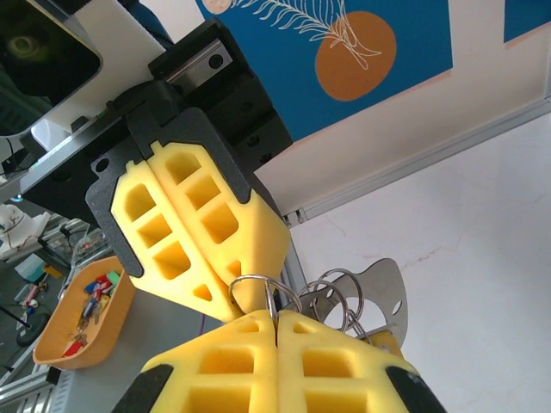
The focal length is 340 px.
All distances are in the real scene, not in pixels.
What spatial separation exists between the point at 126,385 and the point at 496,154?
822mm

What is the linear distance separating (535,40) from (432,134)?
0.853 feet

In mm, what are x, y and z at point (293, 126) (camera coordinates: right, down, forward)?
(40, -166, 700)

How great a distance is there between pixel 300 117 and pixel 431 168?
290mm

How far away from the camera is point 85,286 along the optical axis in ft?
2.68

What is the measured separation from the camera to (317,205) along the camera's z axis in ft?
2.56

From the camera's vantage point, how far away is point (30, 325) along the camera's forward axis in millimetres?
2244

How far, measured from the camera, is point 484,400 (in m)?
0.40

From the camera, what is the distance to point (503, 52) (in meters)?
0.70

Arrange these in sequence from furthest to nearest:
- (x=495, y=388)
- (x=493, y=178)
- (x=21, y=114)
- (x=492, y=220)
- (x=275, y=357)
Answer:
1. (x=493, y=178)
2. (x=492, y=220)
3. (x=495, y=388)
4. (x=21, y=114)
5. (x=275, y=357)

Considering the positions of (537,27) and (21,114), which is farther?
(537,27)

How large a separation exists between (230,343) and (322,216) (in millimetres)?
661

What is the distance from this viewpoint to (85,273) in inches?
32.25

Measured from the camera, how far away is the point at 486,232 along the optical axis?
1.791 ft

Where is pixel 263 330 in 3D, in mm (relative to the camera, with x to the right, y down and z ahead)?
(-2, 29, 79)

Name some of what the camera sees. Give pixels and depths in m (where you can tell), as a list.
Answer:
- flat metal tag [383,287]
- orange tray [95,345]: 0.641 m

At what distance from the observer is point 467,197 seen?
61.1cm

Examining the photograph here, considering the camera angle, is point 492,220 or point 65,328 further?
point 65,328
